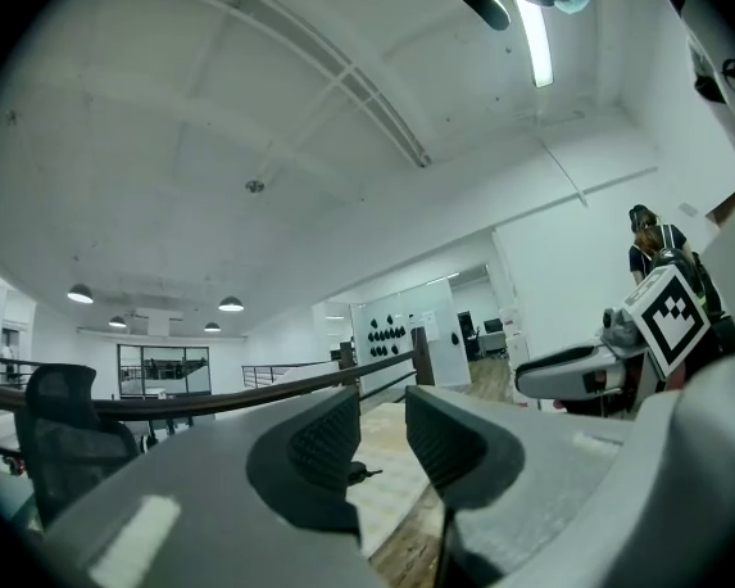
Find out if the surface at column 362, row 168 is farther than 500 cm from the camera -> No
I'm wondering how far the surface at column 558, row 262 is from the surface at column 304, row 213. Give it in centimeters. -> 374.8 cm
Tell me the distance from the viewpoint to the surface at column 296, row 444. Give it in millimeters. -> 63 mm
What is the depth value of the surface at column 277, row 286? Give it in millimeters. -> 4370 mm
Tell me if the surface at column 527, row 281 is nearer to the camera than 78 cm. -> No
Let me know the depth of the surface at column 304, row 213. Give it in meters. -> 3.298 m
